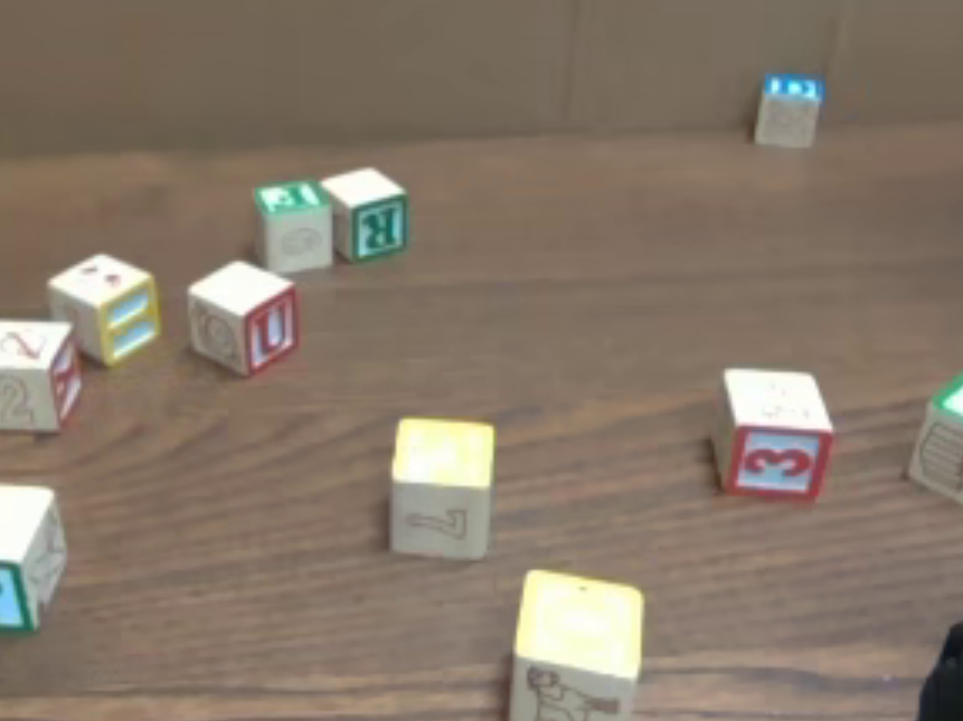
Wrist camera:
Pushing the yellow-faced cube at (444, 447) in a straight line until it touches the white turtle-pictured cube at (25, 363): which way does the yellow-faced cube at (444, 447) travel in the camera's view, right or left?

left

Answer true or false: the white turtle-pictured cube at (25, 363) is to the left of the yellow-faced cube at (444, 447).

true

